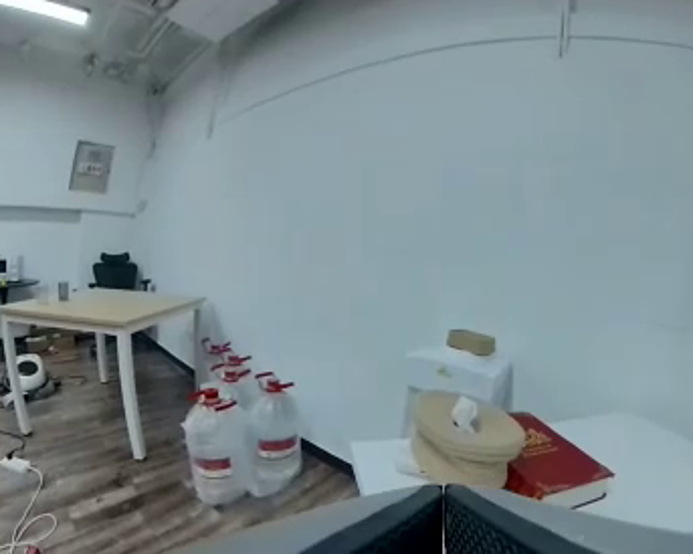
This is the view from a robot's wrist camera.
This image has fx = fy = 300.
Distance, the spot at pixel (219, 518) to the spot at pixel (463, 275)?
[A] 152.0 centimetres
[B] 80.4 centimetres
[A]
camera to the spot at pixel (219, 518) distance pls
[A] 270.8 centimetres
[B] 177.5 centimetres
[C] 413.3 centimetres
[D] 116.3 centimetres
[D]
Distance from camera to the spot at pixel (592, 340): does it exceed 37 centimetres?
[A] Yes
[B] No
[A]
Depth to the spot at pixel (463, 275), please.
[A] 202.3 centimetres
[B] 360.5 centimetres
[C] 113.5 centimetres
[C]
